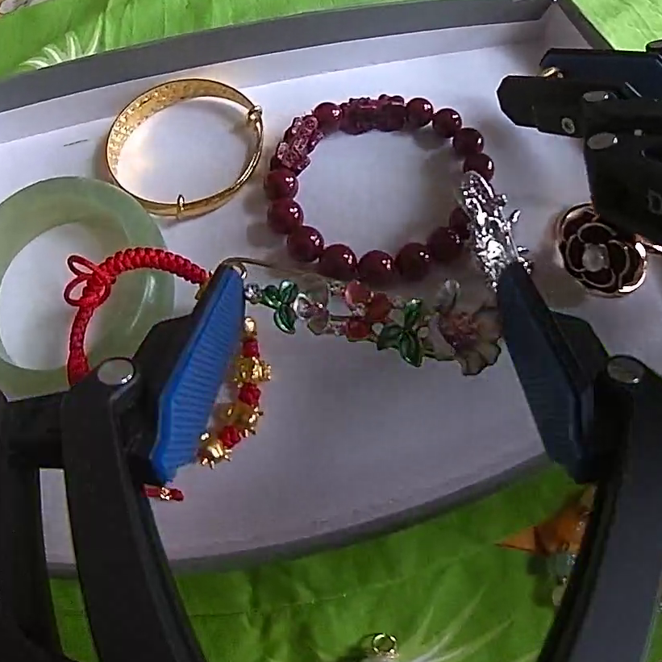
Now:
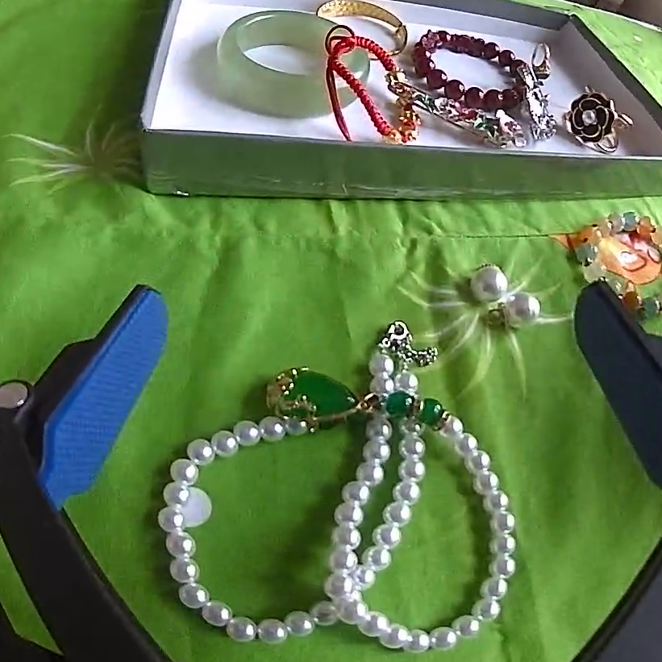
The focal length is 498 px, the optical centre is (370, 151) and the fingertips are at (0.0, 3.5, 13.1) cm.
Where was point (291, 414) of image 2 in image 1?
out of view
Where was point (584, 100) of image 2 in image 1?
[584, 225]
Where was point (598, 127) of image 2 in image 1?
[613, 274]
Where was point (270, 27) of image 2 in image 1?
[30, 212]
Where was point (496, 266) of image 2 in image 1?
[391, 636]
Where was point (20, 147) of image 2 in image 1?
out of view
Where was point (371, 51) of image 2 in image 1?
[150, 267]
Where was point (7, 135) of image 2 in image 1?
out of view
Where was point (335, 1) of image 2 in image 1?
[146, 94]
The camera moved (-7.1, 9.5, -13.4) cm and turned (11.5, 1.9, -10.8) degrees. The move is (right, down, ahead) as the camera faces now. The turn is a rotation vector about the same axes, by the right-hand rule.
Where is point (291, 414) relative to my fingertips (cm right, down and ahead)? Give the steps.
Match in image 1: out of view, so can't triangulate
Depth: about 12.3 cm
Right of the camera: about -2.2 cm
Down from the camera: about 7.3 cm
Offset = (right, down, depth) - fingertips = (-2.2, 7.3, 12.3) - (0.0, 3.5, 13.1) = (-2.2, 3.8, -0.8) cm
Between the fingers? no
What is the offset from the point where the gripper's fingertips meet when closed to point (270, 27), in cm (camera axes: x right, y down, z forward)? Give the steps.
Match in image 1: (30, 212)
Lens distortion: too large to triangulate
Depth: about 26.4 cm
Right of the camera: about -5.5 cm
Down from the camera: about -6.8 cm
Offset = (right, down, depth) - fingertips = (-5.5, -6.8, 26.4) - (0.0, 3.5, 13.1) = (-5.5, -10.3, 13.3) cm
Between the fingers? no
